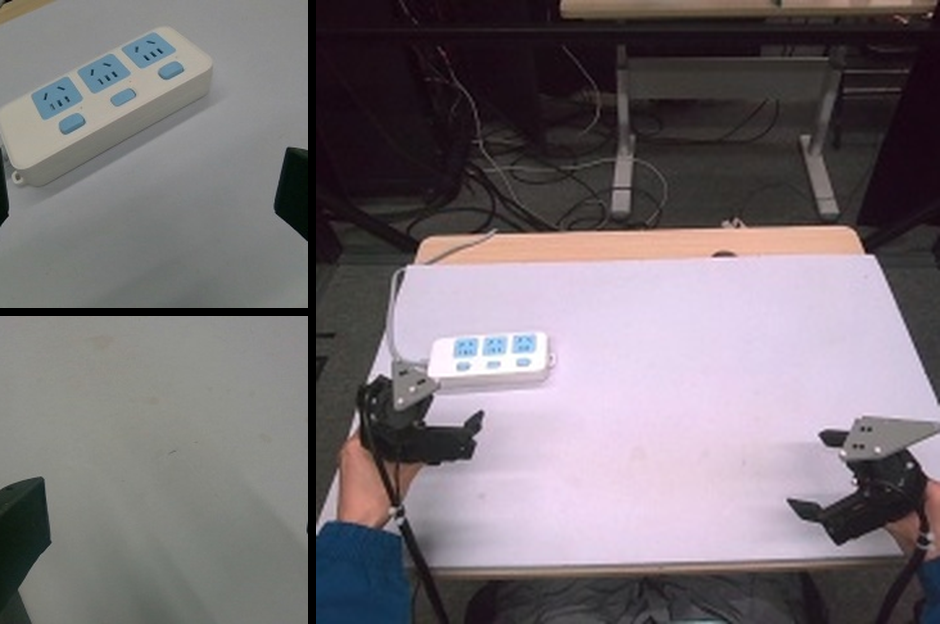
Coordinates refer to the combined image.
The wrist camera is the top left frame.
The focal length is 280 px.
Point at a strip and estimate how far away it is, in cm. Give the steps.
Pixel: (105, 104)
Endpoints: (8, 154), (199, 49)
Apparent size = √((199 - 8)² + (154 - 49)²) = 218 px
Actual size ≈ 16.3 cm
Distance from the camera = focal length · actual size / apparent size = 280 · 16.3 / 218 = 20.9 cm
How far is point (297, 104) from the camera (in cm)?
20.7
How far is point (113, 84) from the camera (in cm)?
21.1
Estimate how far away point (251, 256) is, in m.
0.158
